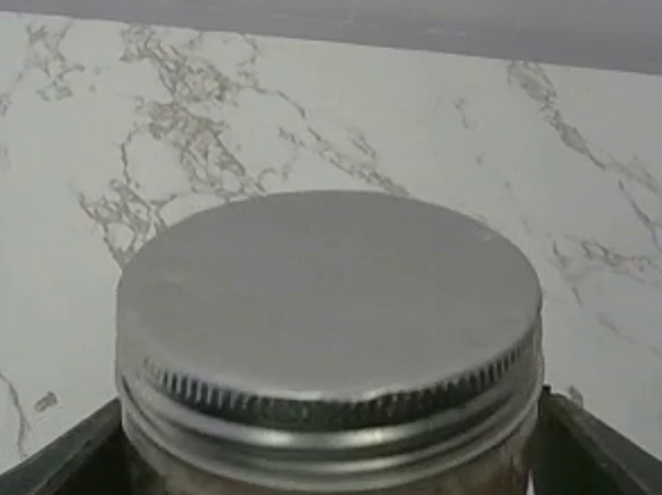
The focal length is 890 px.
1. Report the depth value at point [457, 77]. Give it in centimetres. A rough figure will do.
39
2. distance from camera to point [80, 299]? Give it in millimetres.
279
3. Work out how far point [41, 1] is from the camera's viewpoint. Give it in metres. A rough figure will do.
0.36
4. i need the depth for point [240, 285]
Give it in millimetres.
117
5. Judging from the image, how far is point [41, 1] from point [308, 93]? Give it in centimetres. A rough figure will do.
11
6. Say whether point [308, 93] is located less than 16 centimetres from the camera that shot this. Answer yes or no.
no
